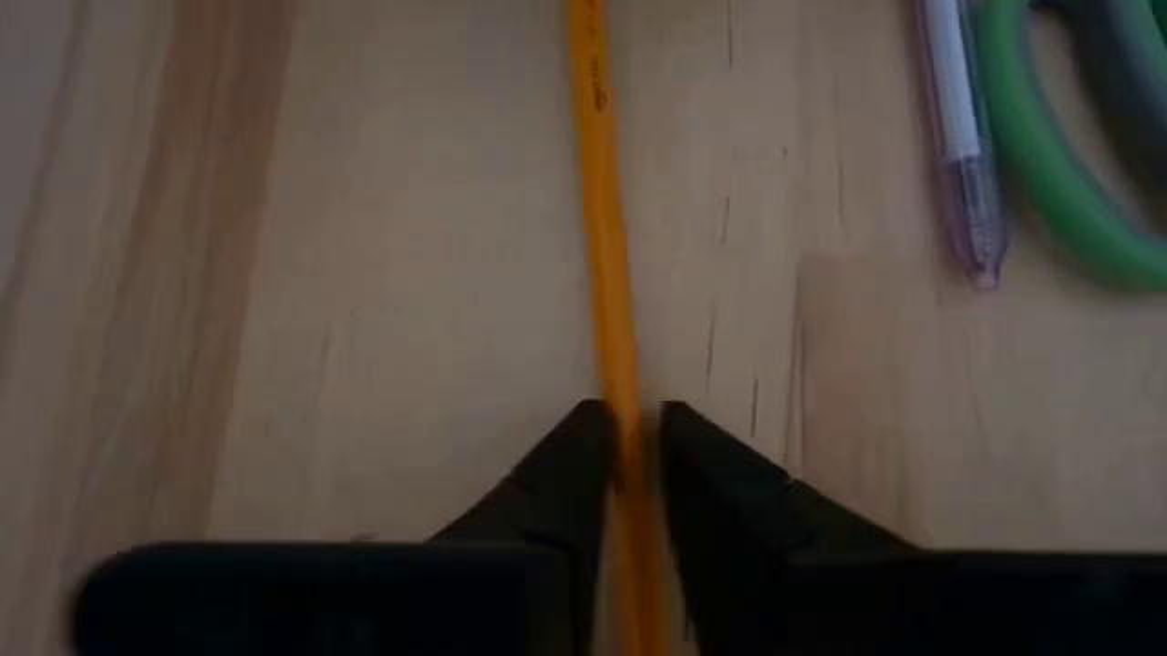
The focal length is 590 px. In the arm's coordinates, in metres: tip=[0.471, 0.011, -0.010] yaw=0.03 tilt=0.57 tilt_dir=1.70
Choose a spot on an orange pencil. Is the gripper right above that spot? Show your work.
Orange pencil: at (598, 237)
Spot straight below the gripper: (641, 437)
Gap right in the picture: about -0.008 m
Gap up in the picture: about 0.038 m
Picture right, in the arm's axes = (cos(yaw), sin(yaw)) = (cos(0.03), sin(0.03)) = (1.000, 0.030)
Picture up, in the arm's axes = (-sin(yaw), cos(yaw)) = (-0.030, 1.000)
Move = gap right * picture right + gap up * picture up = -0.008 * (1.000, 0.030) + 0.038 * (-0.030, 1.000) = (-0.009, 0.038) m
Goal = tip + move = (0.471, 0.011) + (-0.009, 0.038) = (0.462, 0.049) m
Length of the move = sqrt((-0.009)^2 + 0.038^2) = 0.039 m
Lined up (within 0.02 m)? 0.039 >= 0.02, so no
